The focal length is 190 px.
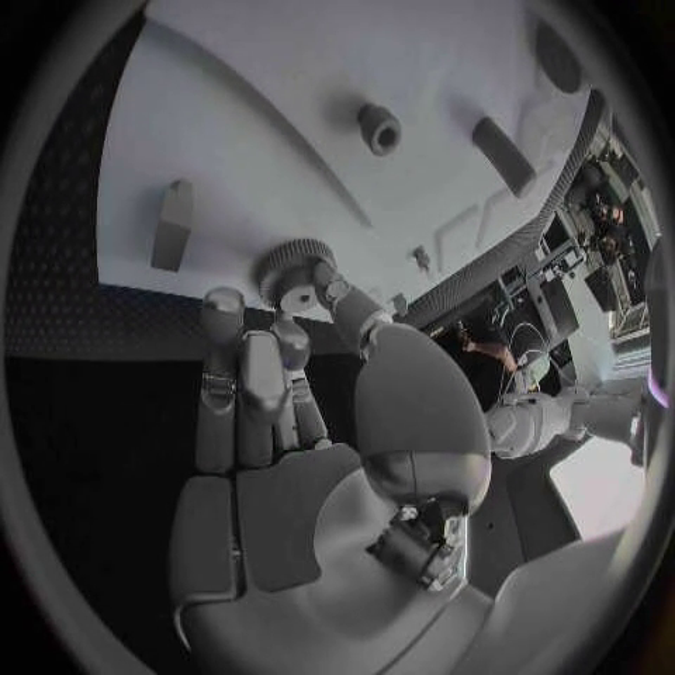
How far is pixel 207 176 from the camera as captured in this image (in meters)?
0.061

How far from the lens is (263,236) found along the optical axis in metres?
0.104

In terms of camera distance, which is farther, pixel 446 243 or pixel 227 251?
pixel 446 243

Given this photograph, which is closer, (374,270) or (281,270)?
(281,270)

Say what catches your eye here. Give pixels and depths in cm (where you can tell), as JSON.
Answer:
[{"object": "gear", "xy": [286, 266], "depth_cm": 11.7}, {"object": "short cylinder", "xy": [376, 128], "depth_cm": 4.6}, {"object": "board", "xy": [269, 125]}]

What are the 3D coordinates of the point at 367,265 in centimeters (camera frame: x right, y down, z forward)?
(3.4, -5.5, 17.4)

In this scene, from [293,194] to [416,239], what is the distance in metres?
0.128

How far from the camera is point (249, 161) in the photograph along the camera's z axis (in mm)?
65

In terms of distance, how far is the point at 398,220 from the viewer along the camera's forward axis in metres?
0.131

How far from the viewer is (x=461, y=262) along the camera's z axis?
25.1 cm

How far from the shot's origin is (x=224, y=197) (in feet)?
0.239

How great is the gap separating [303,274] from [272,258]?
22mm

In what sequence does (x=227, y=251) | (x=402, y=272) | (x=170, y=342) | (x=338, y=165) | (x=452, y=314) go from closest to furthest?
1. (x=338, y=165)
2. (x=227, y=251)
3. (x=170, y=342)
4. (x=402, y=272)
5. (x=452, y=314)

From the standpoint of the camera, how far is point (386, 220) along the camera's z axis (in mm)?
126

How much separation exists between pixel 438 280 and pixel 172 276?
353 millimetres

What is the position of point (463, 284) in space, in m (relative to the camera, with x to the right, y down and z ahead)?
(0.329, -0.105, 0.401)

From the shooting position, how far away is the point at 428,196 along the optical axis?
11.3cm

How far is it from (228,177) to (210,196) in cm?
1.2
